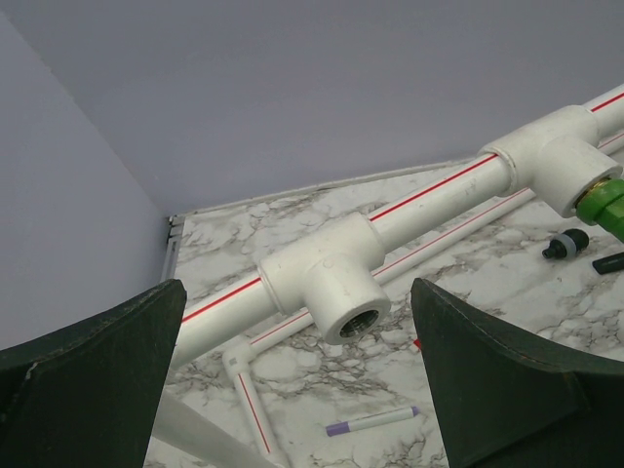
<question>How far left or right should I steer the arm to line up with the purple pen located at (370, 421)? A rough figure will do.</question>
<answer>3 inches right</answer>
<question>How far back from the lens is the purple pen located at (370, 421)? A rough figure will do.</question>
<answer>20 inches</answer>
